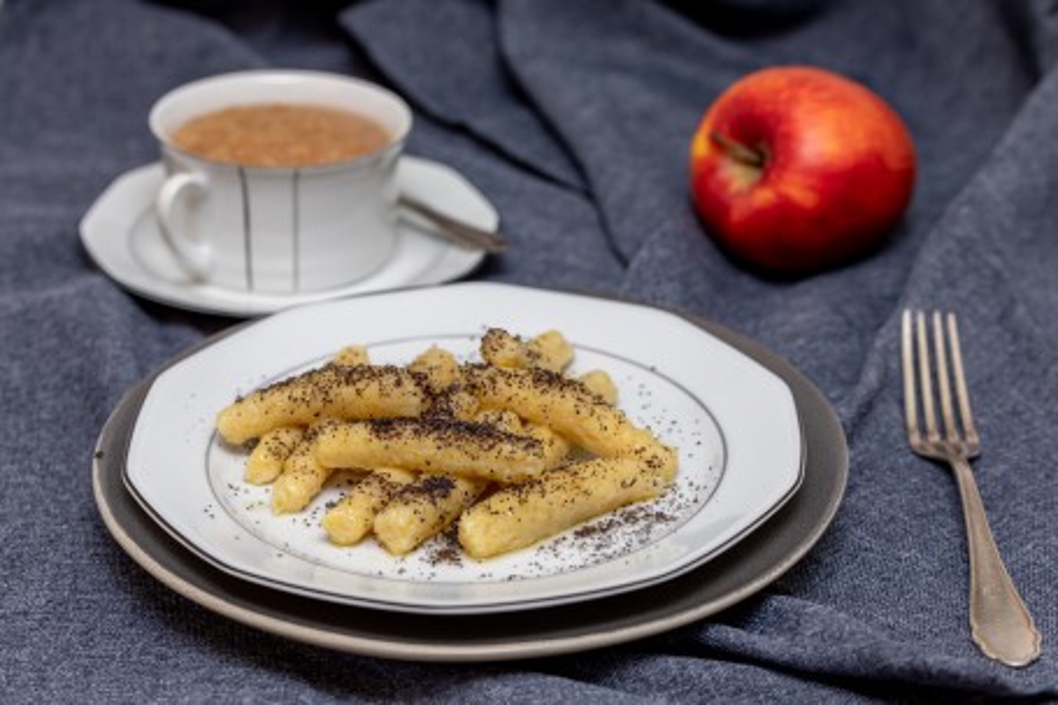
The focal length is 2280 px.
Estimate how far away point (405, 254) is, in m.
0.832
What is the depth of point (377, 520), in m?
0.621
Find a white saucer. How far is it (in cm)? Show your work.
Position in the image: (166, 282)
Edges: (91, 254), (496, 226)
Size in pixels = √((496 - 91)² + (254 - 226)²) = 406 px
Actual size ≈ 14.7 cm
Depth = focal length × actual size / size in pixels = 2280 × 14.7 / 406 = 82.6 cm
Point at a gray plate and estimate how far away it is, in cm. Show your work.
Position in the image: (491, 627)
Edges: (156, 578), (819, 536)
Size in pixels = √((819 - 156)² + (578 - 536)²) = 664 px
Actual size ≈ 17.5 cm
Depth = focal length × actual size / size in pixels = 2280 × 17.5 / 664 = 60.1 cm
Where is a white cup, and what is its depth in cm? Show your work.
Position in the image: (280, 198)
Edges: (159, 191), (396, 189)
Size in pixels = √((396 - 159)² + (191 - 189)²) = 237 px
Actual size ≈ 8.3 cm
Depth = focal length × actual size / size in pixels = 2280 × 8.3 / 237 = 79.8 cm
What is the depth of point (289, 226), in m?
0.791
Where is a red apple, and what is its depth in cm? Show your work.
Position in the image: (801, 168)
Edges: (691, 168), (914, 168)
Size in pixels = 914 - 691 = 223 px
Actual size ≈ 8.1 cm
Depth = focal length × actual size / size in pixels = 2280 × 8.1 / 223 = 82.8 cm
